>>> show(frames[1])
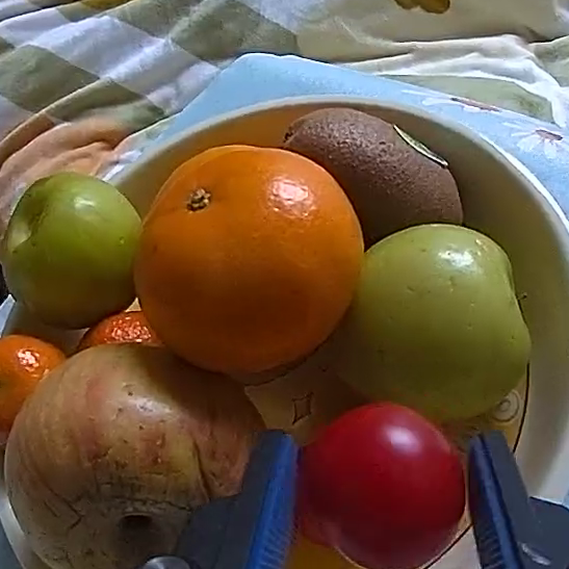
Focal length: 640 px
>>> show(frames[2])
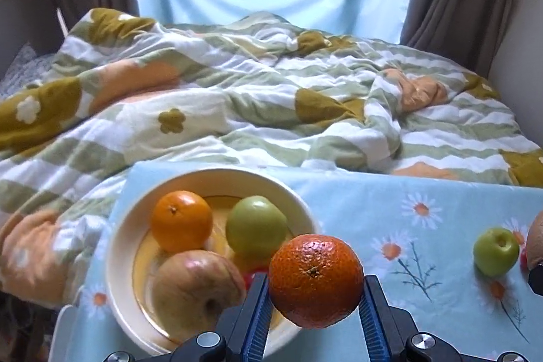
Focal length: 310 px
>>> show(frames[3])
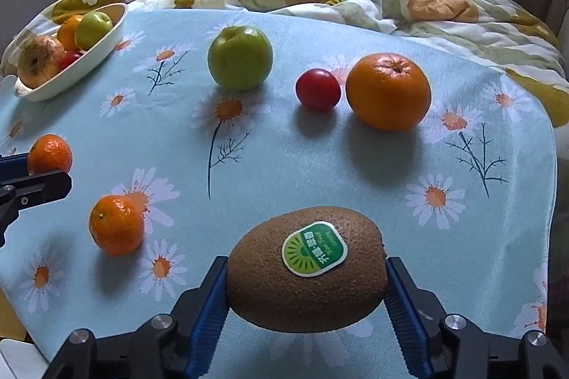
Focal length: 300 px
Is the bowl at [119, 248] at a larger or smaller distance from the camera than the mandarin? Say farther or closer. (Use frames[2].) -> farther
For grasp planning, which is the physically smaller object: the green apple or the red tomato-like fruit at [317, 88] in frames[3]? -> red tomato-like fruit
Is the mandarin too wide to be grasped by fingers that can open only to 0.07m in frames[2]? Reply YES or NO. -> NO
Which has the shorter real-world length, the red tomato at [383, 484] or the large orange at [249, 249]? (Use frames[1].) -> red tomato
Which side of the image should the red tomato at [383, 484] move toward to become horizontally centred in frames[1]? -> left
